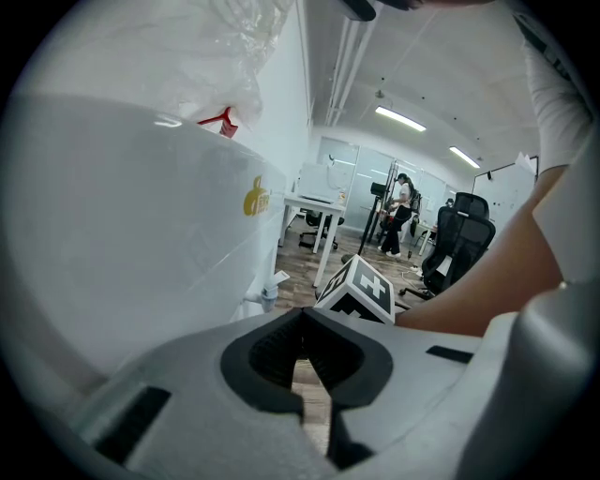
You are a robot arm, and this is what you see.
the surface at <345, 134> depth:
294 cm
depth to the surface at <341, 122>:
282 cm
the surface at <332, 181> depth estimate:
94 cm
